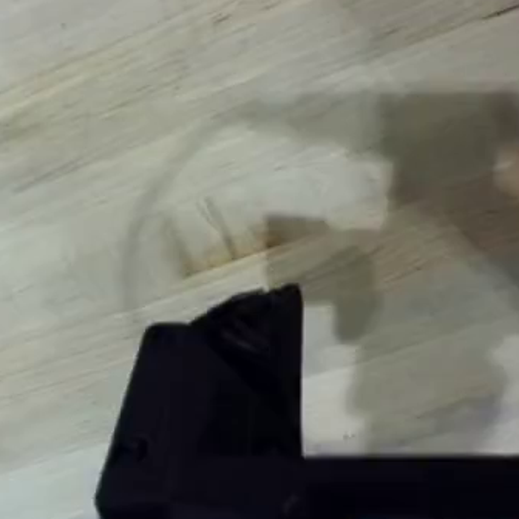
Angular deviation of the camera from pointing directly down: 11°
